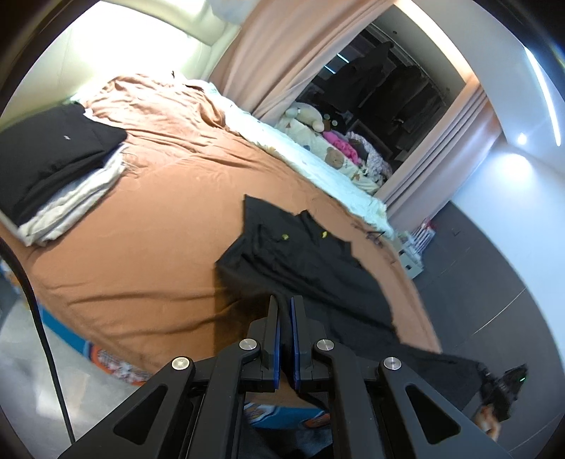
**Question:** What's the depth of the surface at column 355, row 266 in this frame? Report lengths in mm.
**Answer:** About 714 mm

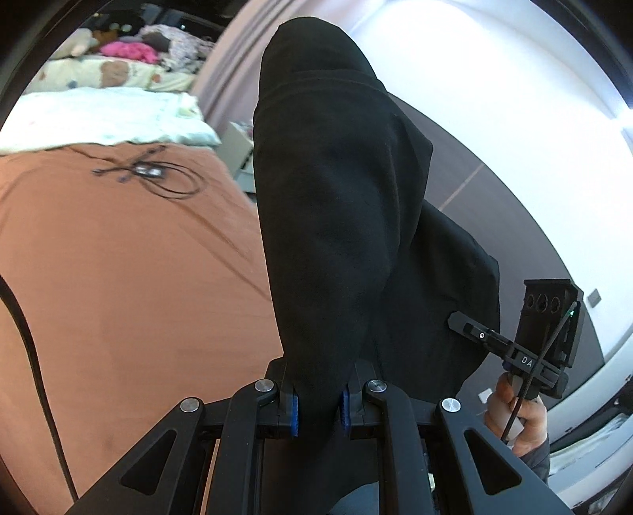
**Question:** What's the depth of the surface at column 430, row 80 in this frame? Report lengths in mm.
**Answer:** About 983 mm

